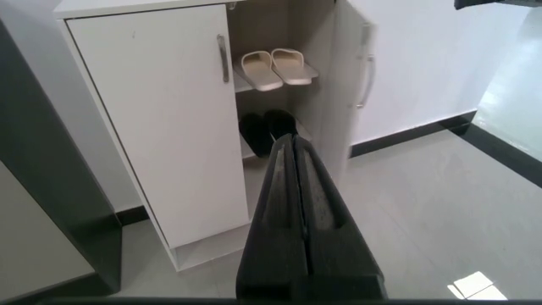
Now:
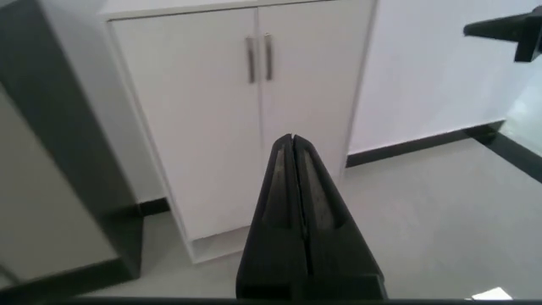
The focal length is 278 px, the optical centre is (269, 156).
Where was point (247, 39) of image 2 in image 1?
[219, 36]
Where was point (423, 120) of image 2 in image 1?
[400, 114]
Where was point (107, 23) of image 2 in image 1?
[64, 21]
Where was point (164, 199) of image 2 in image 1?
[142, 207]
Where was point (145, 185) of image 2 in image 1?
[120, 195]
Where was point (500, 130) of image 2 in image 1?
[472, 121]
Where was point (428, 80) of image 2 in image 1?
[403, 74]
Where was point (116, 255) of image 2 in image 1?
[92, 270]
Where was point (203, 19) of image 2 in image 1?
[170, 16]
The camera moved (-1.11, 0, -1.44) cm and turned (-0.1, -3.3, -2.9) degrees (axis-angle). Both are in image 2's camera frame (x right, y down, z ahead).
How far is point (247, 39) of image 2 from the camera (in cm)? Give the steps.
Match in image 1: (219, 36)
Lens distortion: small
With the camera's turn undone = (219, 36) rotated by (0.1, 3.3, 2.9) degrees = (241, 34)
Parallax in x = 241 - 247 = -6 px, too small to triangulate
Estimated depth ≈ 49.4 cm
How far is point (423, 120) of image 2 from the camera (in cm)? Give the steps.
Match in image 1: (400, 114)
Lens distortion: small
With the camera's turn undone = (400, 114) rotated by (0.1, 3.3, 2.9) degrees = (422, 120)
Parallax in x = 422 - 423 = -1 px, too small to triangulate
Estimated depth ≈ 123.3 cm
